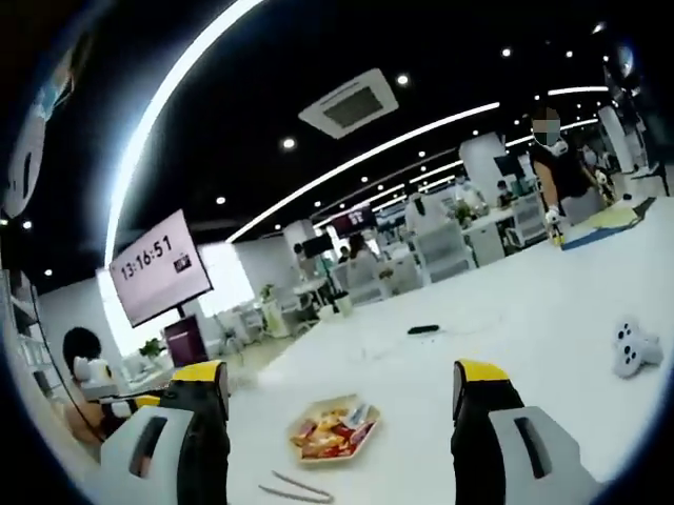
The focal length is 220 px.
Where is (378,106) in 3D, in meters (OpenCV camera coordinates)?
(0.444, -1.808, 2.128)

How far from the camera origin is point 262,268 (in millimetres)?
5554

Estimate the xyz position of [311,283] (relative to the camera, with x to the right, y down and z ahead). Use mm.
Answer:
(-578, 438, 4363)

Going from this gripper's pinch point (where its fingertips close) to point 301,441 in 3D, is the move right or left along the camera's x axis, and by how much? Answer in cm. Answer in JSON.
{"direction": "left", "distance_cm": 9.1}

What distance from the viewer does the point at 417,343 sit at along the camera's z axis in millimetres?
627

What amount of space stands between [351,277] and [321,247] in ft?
6.62

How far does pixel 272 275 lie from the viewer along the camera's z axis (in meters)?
5.59

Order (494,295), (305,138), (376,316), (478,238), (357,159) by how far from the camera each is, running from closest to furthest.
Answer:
(494,295) → (376,316) → (478,238) → (305,138) → (357,159)

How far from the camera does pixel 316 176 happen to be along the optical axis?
4268 mm

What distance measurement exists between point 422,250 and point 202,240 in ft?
16.47

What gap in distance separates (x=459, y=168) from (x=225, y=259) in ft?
20.98

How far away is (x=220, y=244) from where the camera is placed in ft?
17.27

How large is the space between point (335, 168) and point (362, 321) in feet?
11.72

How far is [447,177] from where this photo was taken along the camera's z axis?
4.76m

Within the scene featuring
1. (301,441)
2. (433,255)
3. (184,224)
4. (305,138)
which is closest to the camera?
(301,441)

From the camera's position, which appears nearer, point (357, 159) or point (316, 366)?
point (316, 366)

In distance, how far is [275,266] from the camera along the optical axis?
18.462ft

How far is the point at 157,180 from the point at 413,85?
367.9cm

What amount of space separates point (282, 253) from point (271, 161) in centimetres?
291.4

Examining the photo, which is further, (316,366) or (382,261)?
(382,261)

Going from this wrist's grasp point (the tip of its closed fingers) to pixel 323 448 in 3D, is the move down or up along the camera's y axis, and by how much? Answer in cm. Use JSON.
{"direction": "down", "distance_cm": 28.8}

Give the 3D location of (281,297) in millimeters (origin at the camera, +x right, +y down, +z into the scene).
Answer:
(-1120, 684, 4118)

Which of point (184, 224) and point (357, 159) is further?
point (357, 159)

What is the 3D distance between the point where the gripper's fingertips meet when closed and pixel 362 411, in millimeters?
366

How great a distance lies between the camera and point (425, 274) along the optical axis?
6.233 feet

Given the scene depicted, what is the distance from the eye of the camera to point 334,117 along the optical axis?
6.941 feet

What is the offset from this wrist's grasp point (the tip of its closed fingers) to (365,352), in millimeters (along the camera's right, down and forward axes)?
(75, 257, 585)
